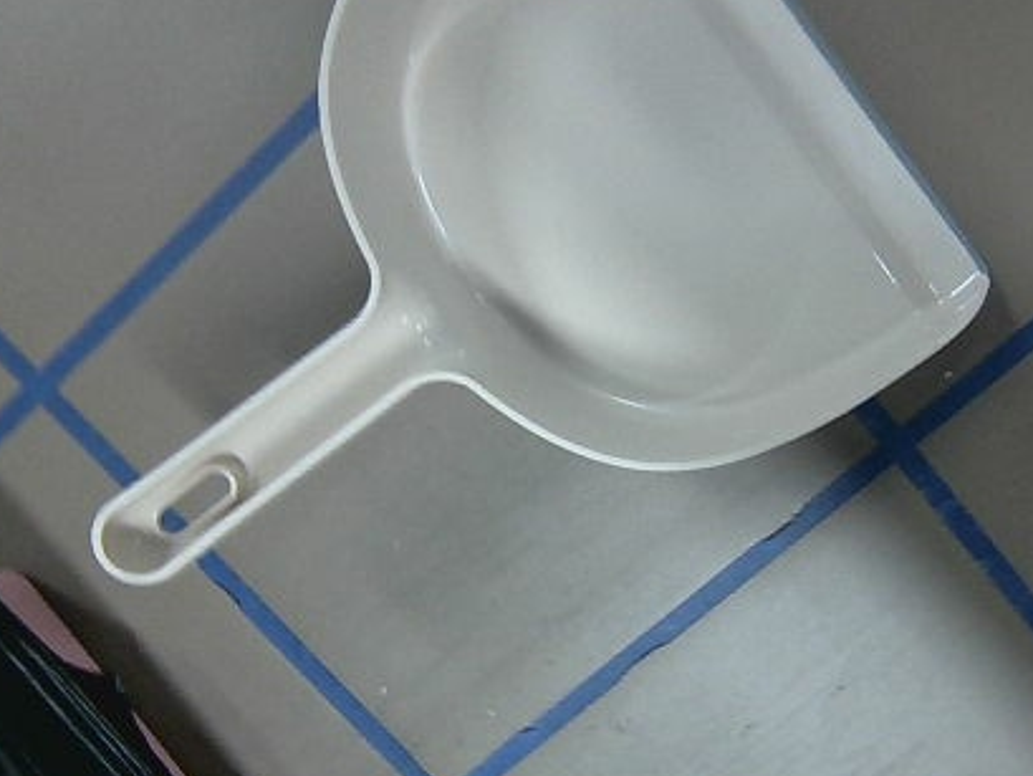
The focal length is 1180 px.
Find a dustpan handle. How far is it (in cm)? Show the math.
Position in the image: (170, 516)
Endpoints: (110, 571), (428, 317)
Size in pixels = √((428 − 110)² + (571 − 317)²) = 407 px
Actual size ≈ 13.0 cm
Distance = focal length × actual size ÷ size in pixels = 1180 × 13.0 ÷ 407 = 37.7 cm
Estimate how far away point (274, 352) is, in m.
0.456
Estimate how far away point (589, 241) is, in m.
0.437
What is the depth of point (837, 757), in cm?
48.5
